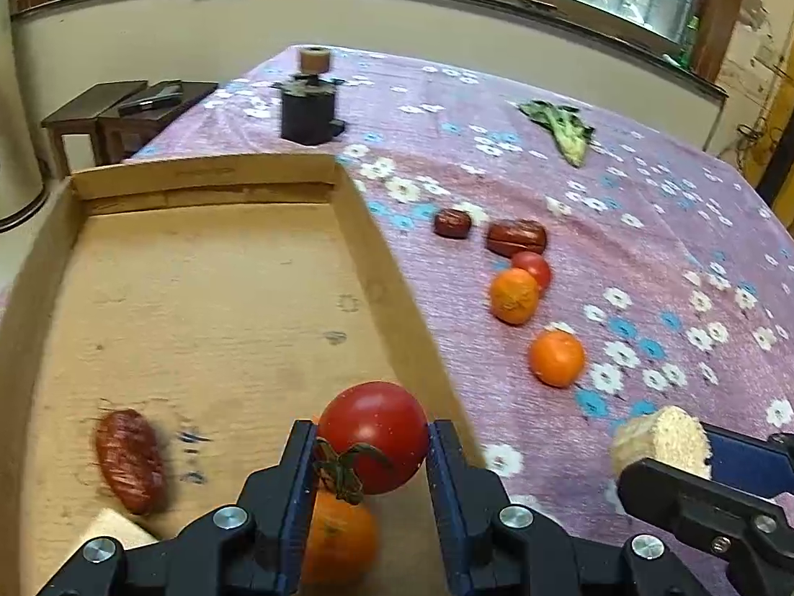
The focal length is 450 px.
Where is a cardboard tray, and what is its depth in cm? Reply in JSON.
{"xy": [211, 296], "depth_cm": 24.2}
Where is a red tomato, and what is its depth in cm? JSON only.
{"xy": [379, 416], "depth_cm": 10.7}
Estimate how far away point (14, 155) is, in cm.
127.7
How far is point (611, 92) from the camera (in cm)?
114.2
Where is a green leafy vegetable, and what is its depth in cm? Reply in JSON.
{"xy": [571, 133], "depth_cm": 47.6}
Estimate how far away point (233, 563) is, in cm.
6.9
